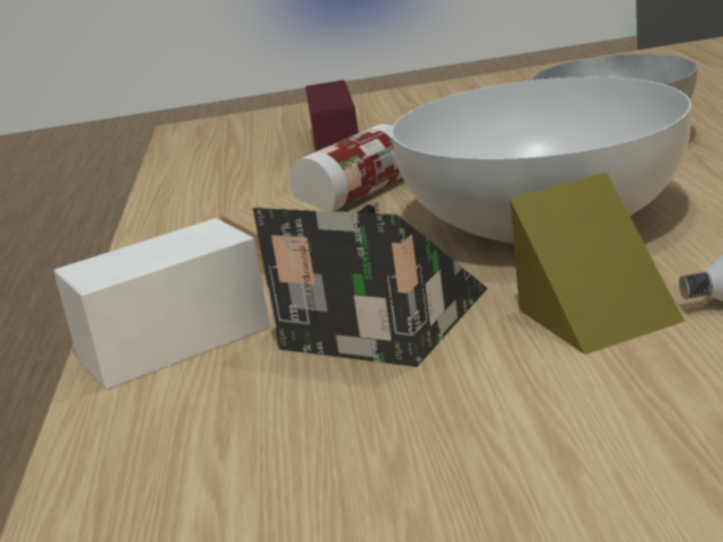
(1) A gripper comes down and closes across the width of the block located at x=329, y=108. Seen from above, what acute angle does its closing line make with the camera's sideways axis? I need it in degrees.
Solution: roughly 2°
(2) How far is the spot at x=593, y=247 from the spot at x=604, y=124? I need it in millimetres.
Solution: roughly 235 mm
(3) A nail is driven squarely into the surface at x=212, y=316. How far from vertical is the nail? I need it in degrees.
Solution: roughly 90°
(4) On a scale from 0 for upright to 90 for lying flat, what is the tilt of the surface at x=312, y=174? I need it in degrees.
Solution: roughly 0°
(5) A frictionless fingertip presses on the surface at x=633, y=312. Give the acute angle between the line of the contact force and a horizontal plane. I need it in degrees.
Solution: roughly 44°
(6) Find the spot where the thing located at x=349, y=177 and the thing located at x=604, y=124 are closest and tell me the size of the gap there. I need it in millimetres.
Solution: roughly 59 mm
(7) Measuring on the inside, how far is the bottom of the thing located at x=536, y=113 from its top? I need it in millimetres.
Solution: roughly 75 mm
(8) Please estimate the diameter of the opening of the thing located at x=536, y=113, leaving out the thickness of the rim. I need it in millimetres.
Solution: roughly 200 mm
